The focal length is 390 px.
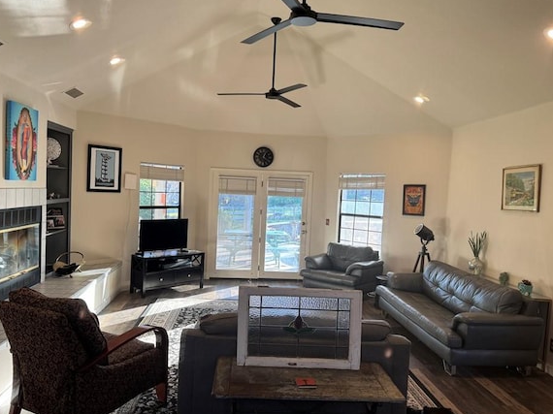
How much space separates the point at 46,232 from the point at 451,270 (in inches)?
197

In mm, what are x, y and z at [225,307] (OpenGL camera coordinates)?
(-706, -1395, -5383)

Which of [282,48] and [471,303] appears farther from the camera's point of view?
[282,48]

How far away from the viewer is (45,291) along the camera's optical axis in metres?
4.11

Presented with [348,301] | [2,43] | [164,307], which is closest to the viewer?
[348,301]

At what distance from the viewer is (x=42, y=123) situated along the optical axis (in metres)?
4.34

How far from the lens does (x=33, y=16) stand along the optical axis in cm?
290

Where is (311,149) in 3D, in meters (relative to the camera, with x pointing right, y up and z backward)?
(0.65, 1.05, -7.24)

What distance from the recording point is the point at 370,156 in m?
6.81

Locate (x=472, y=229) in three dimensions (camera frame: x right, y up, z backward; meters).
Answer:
(2.63, -0.30, -5.33)

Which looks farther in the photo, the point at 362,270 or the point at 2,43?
the point at 362,270

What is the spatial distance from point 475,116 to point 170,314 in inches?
185

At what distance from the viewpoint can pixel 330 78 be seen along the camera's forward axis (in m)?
5.83

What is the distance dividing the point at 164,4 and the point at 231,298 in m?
4.00

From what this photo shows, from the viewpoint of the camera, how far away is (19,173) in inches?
150

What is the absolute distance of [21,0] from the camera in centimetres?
266

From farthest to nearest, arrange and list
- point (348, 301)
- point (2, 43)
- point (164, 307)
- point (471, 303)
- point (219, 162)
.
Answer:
point (219, 162) → point (164, 307) → point (471, 303) → point (2, 43) → point (348, 301)

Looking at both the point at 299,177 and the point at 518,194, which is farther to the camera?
the point at 299,177

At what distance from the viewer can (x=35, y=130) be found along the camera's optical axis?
4104 mm

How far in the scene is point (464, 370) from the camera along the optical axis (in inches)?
151

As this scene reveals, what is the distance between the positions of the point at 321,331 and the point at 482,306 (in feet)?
8.41

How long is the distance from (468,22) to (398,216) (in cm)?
352

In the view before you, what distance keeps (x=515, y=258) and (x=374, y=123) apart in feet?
9.87
